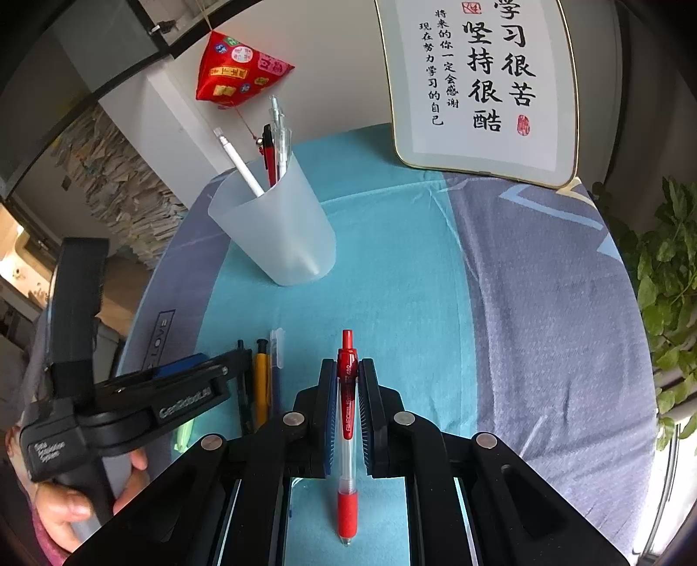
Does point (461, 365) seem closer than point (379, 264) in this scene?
Yes

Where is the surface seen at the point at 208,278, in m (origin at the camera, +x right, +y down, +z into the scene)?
(-0.161, -0.022, 0.286)

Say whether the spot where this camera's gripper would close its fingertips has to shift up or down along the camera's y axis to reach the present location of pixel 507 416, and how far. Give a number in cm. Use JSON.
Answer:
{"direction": "down", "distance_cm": 3.4}

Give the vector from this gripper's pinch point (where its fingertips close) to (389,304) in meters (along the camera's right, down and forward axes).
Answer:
(0.030, -0.032, 0.064)

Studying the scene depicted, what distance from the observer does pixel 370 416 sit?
0.273ft

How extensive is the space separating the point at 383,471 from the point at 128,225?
162.0 centimetres

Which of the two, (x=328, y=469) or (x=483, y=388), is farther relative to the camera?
(x=483, y=388)

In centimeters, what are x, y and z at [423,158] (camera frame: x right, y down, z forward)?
(8.1, -14.6, 24.6)

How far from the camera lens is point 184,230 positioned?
38.1 centimetres

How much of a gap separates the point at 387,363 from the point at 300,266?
0.331ft

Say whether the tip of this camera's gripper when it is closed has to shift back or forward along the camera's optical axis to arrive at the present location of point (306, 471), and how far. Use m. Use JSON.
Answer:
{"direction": "back", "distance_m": 0.062}

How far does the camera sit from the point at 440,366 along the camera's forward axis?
0.158 meters

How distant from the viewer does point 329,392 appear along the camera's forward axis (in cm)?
9.7

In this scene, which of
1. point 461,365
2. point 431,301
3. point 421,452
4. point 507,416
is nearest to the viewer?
point 421,452

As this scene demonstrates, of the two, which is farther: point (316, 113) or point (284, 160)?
point (316, 113)

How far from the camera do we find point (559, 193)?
0.605 ft

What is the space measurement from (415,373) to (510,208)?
16.6 centimetres

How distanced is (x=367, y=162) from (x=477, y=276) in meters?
0.202

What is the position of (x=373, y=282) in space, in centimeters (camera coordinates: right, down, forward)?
(2.1, -1.2, 20.7)

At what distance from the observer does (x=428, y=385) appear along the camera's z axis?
155mm

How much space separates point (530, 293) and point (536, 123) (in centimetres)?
16.3

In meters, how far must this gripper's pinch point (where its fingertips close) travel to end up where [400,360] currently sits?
0.053

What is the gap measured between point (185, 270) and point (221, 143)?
0.661ft

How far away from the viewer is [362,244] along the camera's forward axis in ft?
0.756

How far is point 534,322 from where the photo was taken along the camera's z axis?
0.147 m

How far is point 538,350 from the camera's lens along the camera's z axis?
0.453ft

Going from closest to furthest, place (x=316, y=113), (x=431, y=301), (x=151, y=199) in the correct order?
1. (x=431, y=301)
2. (x=316, y=113)
3. (x=151, y=199)
